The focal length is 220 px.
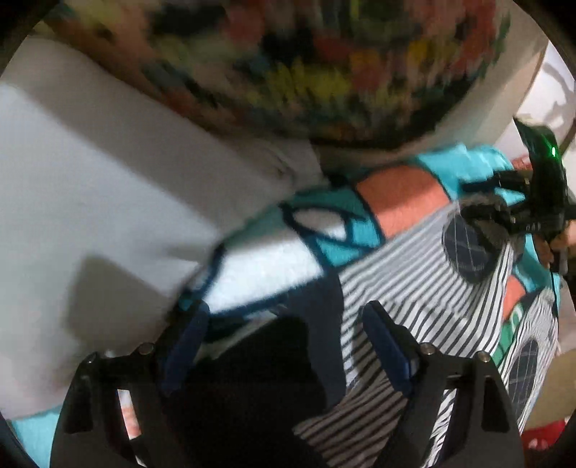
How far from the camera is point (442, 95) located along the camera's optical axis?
2.98 inches

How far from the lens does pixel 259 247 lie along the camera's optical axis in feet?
0.447

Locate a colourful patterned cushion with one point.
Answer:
(306,65)

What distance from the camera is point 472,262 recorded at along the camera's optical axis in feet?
0.505

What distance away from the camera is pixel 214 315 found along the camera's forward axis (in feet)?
0.378

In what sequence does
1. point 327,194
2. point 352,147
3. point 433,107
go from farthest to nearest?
point 327,194, point 352,147, point 433,107

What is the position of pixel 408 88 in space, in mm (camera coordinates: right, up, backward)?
(55, 69, -71)

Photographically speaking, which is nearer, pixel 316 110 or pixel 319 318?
pixel 316 110

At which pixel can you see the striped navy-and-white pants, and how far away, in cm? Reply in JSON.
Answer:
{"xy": [424, 283], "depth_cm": 13.8}

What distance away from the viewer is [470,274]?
0.482 ft

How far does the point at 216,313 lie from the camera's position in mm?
116

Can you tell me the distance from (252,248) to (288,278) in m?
0.028

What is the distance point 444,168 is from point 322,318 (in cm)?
25.9

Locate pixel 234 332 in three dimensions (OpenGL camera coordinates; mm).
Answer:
(-29, -50, -112)

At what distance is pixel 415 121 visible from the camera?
10.1cm

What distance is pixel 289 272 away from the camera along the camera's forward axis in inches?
5.19

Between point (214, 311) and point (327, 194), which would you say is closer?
point (214, 311)

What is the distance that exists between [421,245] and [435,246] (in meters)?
0.017

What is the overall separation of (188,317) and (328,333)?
76mm
